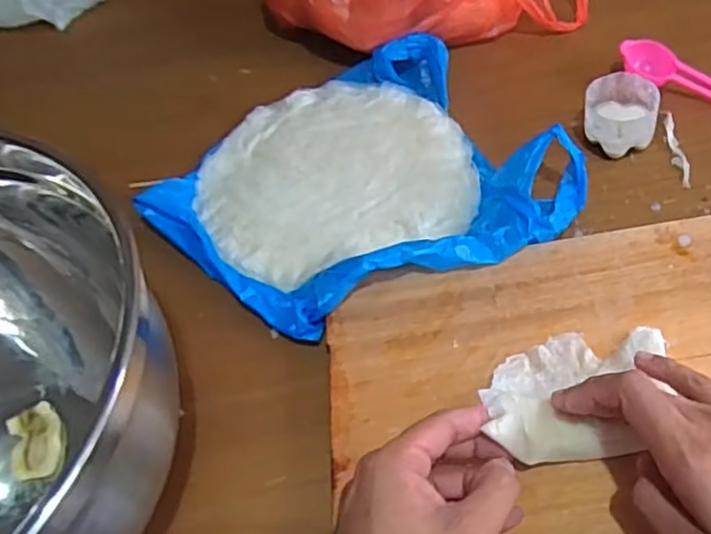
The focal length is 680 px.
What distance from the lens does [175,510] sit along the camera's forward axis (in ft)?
1.459

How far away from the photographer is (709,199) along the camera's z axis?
0.476 meters

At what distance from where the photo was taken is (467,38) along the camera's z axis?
62.1 cm

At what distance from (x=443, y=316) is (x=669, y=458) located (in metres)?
0.196

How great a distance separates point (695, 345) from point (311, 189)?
1.022 ft

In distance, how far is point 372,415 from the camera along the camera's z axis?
421mm

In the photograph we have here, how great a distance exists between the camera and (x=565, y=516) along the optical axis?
35.6cm

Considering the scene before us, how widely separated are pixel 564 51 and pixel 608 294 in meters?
0.287

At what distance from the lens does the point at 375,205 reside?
20.83 inches

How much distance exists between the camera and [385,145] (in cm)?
56.9

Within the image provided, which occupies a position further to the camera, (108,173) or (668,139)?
(108,173)

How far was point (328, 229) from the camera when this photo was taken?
0.528 metres

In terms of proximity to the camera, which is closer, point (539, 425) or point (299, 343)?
point (539, 425)

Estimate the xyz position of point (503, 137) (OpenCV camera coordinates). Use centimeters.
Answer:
(12.4, -10.6, 55.2)

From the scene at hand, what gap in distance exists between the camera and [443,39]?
2.010ft

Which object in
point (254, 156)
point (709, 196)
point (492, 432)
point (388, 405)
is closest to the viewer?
point (492, 432)

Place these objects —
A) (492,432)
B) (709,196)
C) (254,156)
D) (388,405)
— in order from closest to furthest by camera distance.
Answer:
(492,432) → (388,405) → (709,196) → (254,156)

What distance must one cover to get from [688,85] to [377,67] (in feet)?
0.885

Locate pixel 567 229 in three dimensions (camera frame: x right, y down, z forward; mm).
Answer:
(158, -28, 484)

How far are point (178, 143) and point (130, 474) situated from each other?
1.205 feet

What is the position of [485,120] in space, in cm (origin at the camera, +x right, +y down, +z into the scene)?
(11.2, -12.2, 56.7)

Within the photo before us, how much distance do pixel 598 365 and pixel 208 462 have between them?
0.840 ft

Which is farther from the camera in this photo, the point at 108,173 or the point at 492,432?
the point at 108,173
